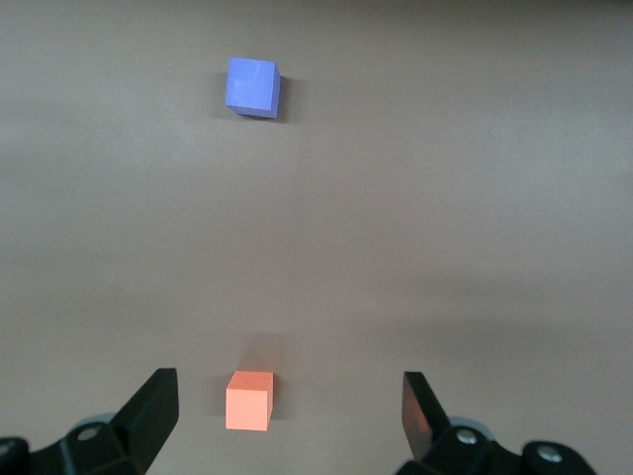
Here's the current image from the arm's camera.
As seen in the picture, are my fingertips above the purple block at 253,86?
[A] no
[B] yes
[A]
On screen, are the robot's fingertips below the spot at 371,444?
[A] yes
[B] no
[B]
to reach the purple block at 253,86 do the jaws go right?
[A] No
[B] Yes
[A]
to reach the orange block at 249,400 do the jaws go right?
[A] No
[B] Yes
[A]
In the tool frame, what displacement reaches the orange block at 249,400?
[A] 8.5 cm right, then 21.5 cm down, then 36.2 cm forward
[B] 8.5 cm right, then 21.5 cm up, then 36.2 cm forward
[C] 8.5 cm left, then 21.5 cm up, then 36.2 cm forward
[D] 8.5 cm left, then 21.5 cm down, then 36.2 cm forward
[D]
